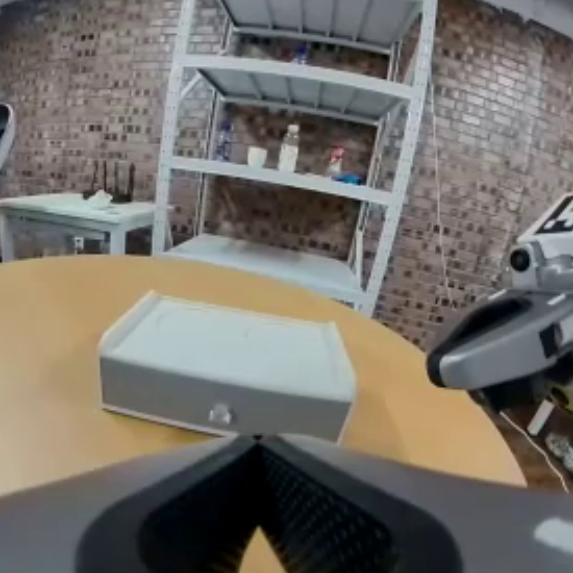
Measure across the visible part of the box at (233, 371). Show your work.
True span ≈ 23.7 cm
Edge pixels: (101, 348), (356, 393)
Span in pixels = √((356 − 101)² + (393 − 348)²) = 259 px
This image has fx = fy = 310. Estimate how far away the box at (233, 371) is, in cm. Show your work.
Distance = focal length × true span ÷ span in pixels = 310 × 23.7 ÷ 259 = 28.4 cm
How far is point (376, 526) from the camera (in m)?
0.050
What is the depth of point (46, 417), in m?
0.260
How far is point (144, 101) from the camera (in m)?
1.816
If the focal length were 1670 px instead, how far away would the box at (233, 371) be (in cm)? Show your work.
Distance = focal length × true span ÷ span in pixels = 1670 × 23.7 ÷ 259 = 152.8 cm
